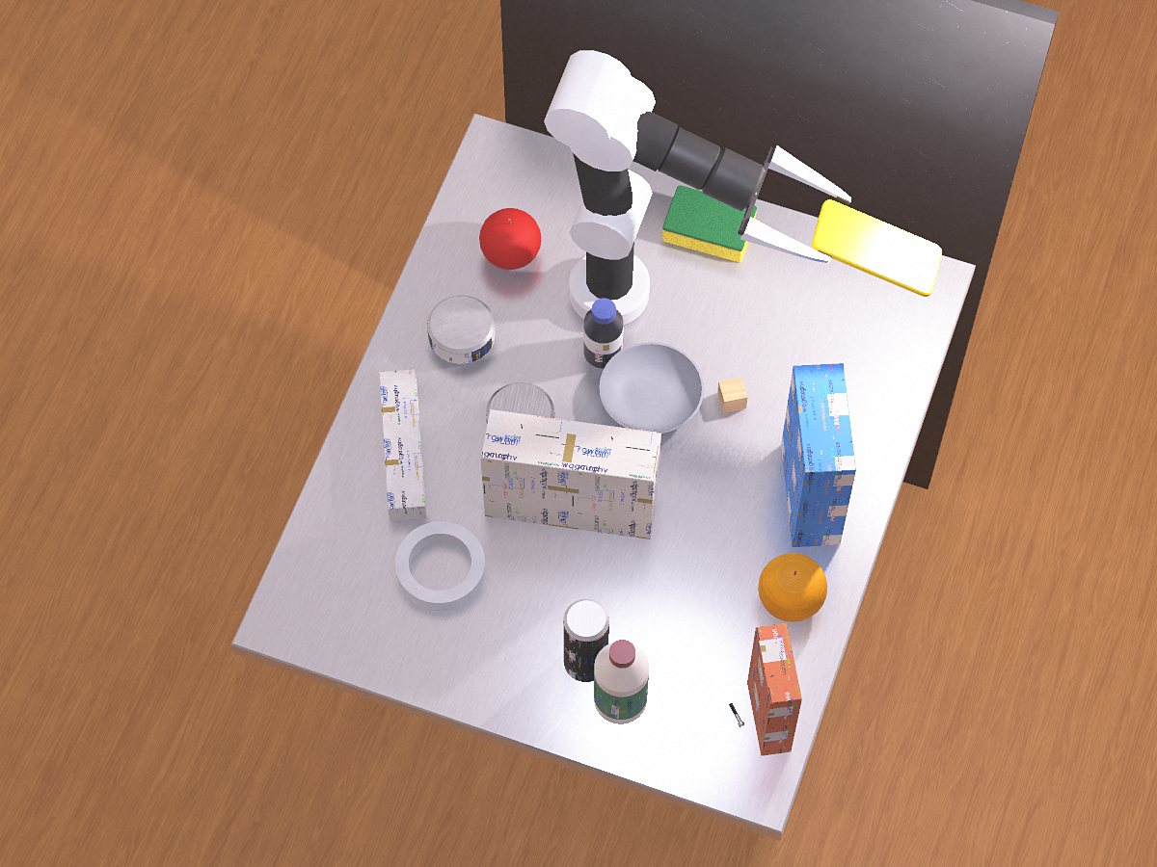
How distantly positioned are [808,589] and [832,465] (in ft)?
0.55

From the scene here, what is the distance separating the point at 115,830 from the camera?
3952 millimetres

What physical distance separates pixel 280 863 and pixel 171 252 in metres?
1.10

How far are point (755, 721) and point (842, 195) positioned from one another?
62.7cm

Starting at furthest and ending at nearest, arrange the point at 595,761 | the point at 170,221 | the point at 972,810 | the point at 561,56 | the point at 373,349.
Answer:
the point at 170,221
the point at 972,810
the point at 561,56
the point at 373,349
the point at 595,761

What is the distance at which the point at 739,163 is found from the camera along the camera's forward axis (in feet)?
9.82

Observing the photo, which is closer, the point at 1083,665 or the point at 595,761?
the point at 595,761

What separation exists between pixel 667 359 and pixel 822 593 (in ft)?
1.27

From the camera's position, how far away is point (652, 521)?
316.5 cm

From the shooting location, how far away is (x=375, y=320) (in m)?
4.36

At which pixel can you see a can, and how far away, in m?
(461, 329), 3.273 m

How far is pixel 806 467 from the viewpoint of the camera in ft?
9.82

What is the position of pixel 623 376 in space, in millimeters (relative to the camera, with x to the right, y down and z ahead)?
(56, -72, 3274)

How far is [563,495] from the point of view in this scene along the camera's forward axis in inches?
122.30

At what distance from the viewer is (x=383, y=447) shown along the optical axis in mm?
3236

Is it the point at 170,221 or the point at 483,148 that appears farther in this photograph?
the point at 170,221

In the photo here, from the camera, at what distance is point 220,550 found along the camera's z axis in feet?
13.67

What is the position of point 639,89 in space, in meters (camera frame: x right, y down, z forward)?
(0.070, -0.396, 2.987)

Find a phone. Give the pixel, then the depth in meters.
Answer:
[877, 248], 3.032 meters
